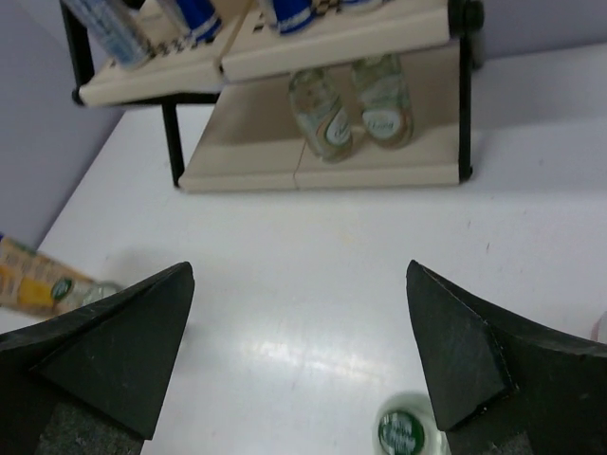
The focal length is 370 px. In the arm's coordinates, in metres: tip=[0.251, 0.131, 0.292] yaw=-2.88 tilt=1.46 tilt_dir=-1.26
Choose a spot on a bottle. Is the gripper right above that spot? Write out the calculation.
Bottle: pixel (319, 111)
Going straight down, the gripper lands at: (417, 388)
Gap right in the image: about -0.055 m
Gap up in the image: about 0.305 m
Image right, in the arm's axes = (cos(yaw), sin(yaw)) = (cos(-2.88), sin(-2.88)) = (-0.966, -0.259)
Image up, in the arm's axes = (-sin(yaw), cos(yaw)) = (0.259, -0.966)
Move = gap right * image right + gap up * image up = -0.055 * (-0.966, -0.259) + 0.305 * (0.259, -0.966) = (0.132, -0.280) m
Goal = tip + move = (0.251, 0.131) + (0.132, -0.280) = (0.383, -0.149) m
Distance to move = sqrt(0.132^2 + (-0.280)^2) = 0.310 m
Lined up (within 0.02 m)? 0.310 >= 0.02, so no
